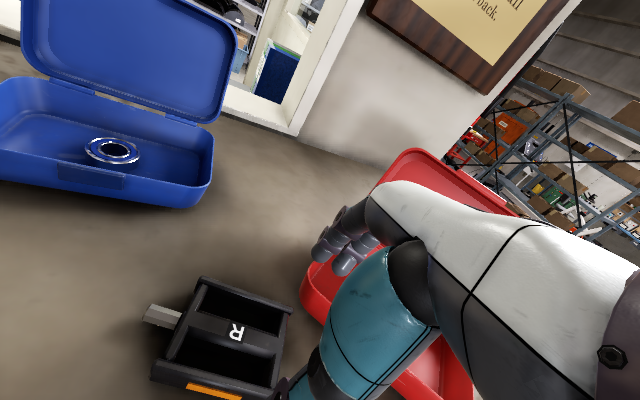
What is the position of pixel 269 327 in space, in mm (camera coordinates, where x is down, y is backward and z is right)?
(127, -263, -50)

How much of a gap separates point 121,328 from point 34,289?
69 mm

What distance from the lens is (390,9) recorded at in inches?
18.54

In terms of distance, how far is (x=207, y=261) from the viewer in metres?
0.28

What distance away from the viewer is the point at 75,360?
0.18 meters

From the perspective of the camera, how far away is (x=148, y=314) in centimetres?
20.7

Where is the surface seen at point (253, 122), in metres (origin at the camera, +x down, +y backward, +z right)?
(-0.170, -0.579, -0.146)

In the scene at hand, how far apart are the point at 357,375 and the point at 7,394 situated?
216mm

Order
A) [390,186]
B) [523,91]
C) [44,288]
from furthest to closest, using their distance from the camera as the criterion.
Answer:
[523,91] → [44,288] → [390,186]

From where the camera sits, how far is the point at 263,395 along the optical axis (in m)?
0.20

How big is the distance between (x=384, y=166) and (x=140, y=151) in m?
0.59

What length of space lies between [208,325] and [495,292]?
0.708ft

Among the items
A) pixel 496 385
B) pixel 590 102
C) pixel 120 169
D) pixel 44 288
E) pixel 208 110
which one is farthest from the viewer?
pixel 590 102

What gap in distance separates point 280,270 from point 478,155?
3.92 meters

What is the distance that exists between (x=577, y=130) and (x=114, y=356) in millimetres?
11650

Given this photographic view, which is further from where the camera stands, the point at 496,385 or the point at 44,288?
the point at 44,288

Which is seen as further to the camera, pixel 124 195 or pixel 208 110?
pixel 208 110

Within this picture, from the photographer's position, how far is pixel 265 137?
551 millimetres

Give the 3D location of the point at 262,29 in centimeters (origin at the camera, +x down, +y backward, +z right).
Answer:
(-177.5, -275.4, -59.8)

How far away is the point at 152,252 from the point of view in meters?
0.26

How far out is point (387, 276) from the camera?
9.3 centimetres

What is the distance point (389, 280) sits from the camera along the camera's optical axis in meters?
0.09

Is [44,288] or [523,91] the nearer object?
[44,288]
